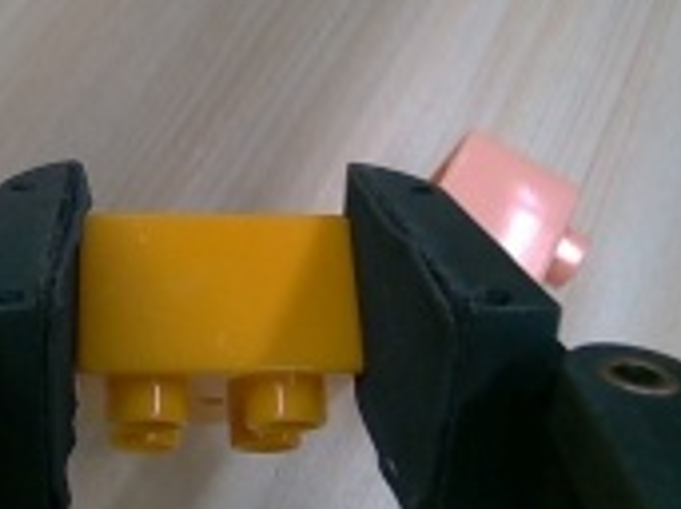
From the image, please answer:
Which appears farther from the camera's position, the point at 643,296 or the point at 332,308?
the point at 643,296

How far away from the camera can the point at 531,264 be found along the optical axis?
13.5 centimetres

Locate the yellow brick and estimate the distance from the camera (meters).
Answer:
(217, 292), 0.097 meters

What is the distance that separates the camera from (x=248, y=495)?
0.141 meters

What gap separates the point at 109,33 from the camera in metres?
0.166

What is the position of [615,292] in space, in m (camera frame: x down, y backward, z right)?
(0.007, -0.176, 0.049)

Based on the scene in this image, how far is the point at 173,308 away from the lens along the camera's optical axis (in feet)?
0.312

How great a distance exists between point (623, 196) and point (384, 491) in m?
0.078

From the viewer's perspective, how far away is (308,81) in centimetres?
17.5

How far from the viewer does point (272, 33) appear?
0.580 feet

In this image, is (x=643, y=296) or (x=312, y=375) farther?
(x=643, y=296)

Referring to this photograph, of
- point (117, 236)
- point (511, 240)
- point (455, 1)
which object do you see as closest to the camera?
point (117, 236)

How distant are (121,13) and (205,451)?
0.288 ft

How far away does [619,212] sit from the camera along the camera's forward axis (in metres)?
0.183

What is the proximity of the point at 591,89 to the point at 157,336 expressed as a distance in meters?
0.130

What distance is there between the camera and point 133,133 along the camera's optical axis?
159mm

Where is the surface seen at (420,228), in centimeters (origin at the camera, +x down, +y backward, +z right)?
(-0.2, -8.0, 0.7)

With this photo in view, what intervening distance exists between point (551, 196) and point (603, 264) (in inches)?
1.63
